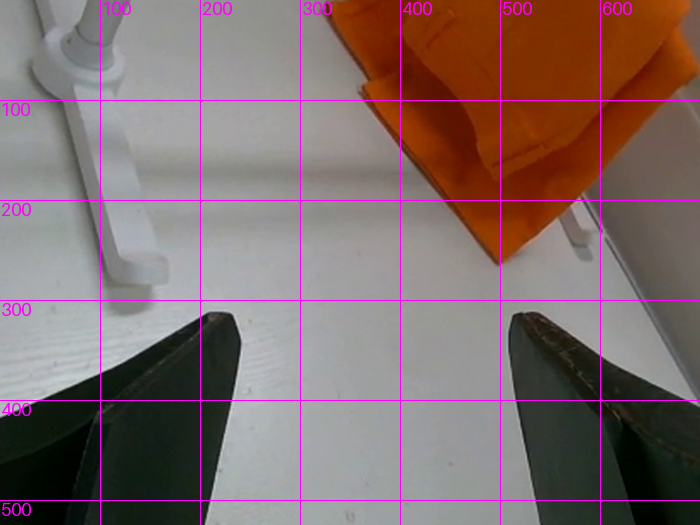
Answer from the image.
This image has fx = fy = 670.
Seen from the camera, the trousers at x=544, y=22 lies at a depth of 0.56 m.
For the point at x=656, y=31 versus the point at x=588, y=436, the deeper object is the point at x=656, y=31.
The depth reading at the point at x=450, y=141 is 0.68 m.
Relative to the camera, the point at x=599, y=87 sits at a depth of 0.55 m.
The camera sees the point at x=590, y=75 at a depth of 0.55 m.
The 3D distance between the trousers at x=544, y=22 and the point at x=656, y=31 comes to 0.10 m.
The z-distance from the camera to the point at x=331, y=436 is 0.46 m.
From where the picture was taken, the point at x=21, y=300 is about 0.40 m away.
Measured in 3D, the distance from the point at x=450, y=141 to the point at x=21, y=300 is 0.43 m.
